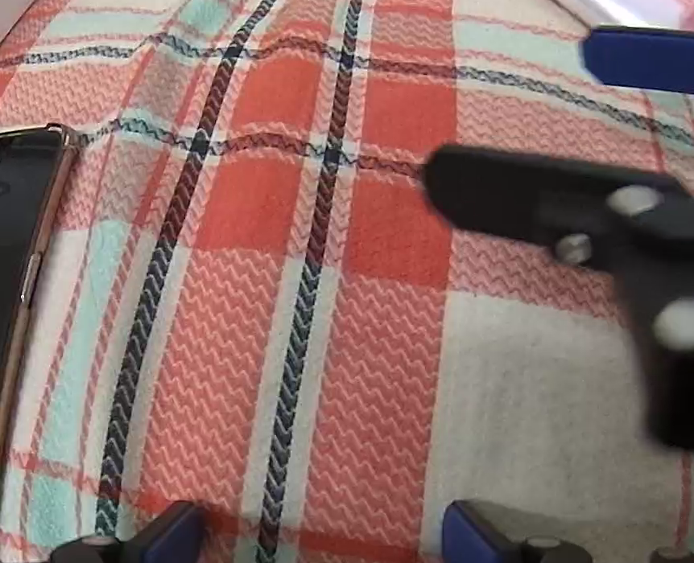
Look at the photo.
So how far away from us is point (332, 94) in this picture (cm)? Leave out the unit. 21.0
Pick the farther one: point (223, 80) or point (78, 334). point (223, 80)
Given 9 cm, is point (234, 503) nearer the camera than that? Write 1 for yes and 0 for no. 0
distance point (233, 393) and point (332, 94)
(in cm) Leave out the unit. 11.2
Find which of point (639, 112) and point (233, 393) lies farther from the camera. point (639, 112)
